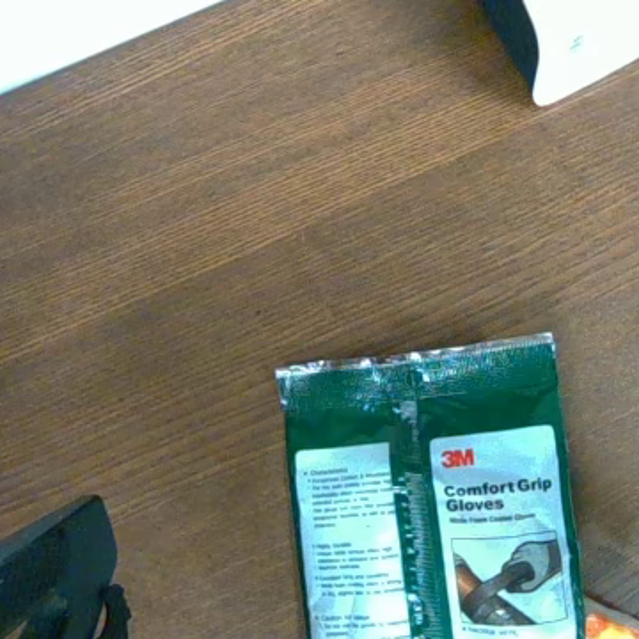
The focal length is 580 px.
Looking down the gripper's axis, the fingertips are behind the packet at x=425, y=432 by 16 cm.
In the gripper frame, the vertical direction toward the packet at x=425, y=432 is down.
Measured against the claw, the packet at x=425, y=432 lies right.
